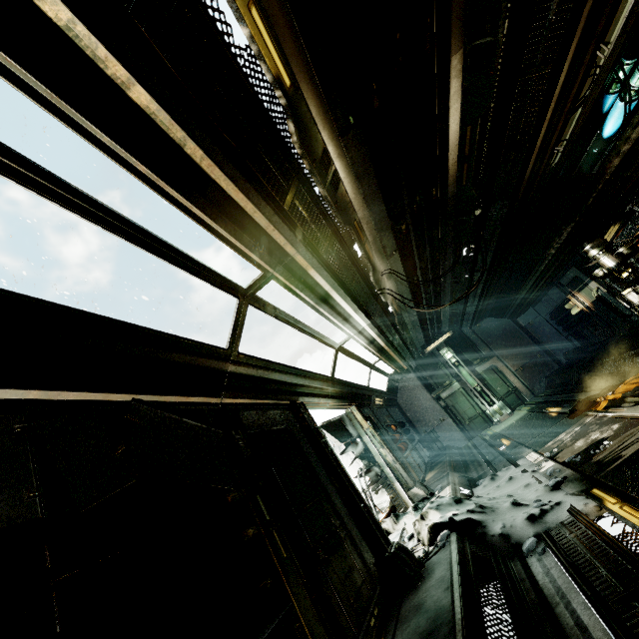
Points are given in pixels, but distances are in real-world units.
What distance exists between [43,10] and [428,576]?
5602 mm

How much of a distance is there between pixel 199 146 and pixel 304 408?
3996mm

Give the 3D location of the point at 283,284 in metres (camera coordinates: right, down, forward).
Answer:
(-0.45, -0.44, 3.98)

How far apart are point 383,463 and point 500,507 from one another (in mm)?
3231

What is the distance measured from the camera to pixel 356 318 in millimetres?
6270

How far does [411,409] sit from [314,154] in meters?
15.0

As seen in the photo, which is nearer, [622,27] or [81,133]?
[81,133]

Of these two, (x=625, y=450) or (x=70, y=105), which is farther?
(x=625, y=450)

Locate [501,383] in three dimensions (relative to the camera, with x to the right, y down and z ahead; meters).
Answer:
(8.58, 3.03, 15.04)

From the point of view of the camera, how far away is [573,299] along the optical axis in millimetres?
11883

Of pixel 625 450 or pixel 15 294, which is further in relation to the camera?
pixel 625 450

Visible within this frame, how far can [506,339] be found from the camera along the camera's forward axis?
15398 mm

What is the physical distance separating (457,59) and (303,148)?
7.19ft

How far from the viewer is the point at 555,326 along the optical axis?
48.2 feet

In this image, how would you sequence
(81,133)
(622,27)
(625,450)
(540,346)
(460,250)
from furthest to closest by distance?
(540,346), (460,250), (625,450), (622,27), (81,133)

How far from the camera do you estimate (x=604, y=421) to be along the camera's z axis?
20.3 ft

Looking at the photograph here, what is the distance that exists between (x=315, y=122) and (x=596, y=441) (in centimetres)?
679

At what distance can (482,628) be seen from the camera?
103 inches

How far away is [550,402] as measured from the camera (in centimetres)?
1105

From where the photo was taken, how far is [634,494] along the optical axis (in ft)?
11.7

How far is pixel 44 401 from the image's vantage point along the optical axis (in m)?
1.96

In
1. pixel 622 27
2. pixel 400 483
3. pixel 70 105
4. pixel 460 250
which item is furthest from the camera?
pixel 400 483

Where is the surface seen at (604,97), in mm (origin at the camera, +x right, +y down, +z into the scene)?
(4743, -3697, 5316)
